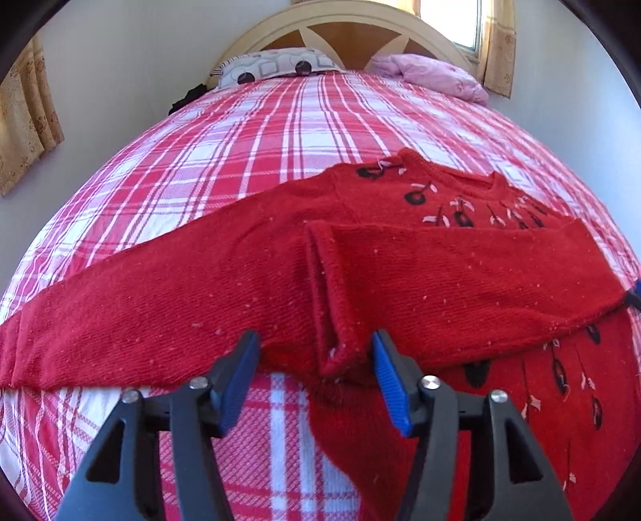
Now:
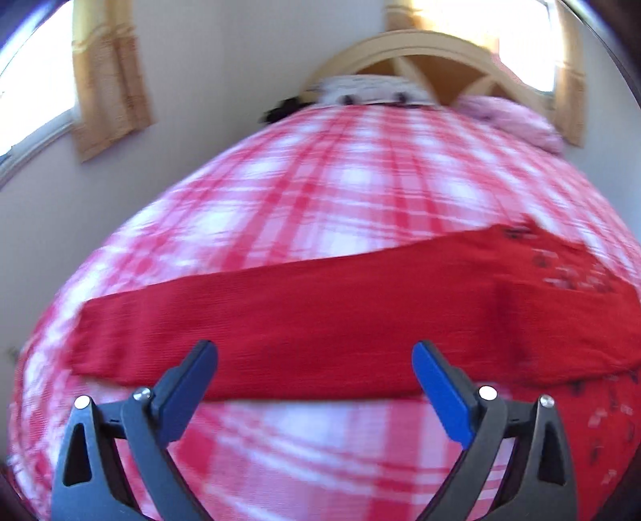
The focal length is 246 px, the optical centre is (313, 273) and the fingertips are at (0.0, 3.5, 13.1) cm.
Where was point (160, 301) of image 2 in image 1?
[30, 315]
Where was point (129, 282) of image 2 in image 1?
[19, 304]
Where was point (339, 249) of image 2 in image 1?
[157, 232]
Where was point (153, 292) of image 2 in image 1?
[26, 309]
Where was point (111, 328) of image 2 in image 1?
[8, 345]
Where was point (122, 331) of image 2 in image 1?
[14, 346]
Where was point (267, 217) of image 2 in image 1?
[111, 216]
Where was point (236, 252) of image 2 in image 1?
[77, 258]
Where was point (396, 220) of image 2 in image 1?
[227, 186]
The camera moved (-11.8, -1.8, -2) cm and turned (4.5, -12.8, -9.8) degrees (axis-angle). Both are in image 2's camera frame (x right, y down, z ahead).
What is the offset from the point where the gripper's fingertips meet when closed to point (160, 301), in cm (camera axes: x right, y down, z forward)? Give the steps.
In image 1: (30, 315)
Lens distortion: too large to triangulate
Depth ≈ 19.2 cm
Right of the camera ≈ -13.9 cm
Down from the camera ≈ 2.5 cm
From the fingertips = (right, down, depth) - fingertips = (-13.9, 2.5, 19.2) - (0.0, 3.5, 13.1) = (-13.9, -1.0, 6.1) cm
Would the fingertips close on that exact spot? no
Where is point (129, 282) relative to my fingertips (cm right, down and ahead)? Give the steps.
In image 1: (19, 304)
Lens distortion: too large to triangulate
Depth ≈ 22.0 cm
Right of the camera ≈ -20.7 cm
Down from the camera ≈ 1.0 cm
From the fingertips = (right, down, depth) - fingertips = (-20.7, 1.0, 22.0) - (0.0, 3.5, 13.1) = (-20.7, -2.5, 8.9) cm
Would the fingertips close on that exact spot? no
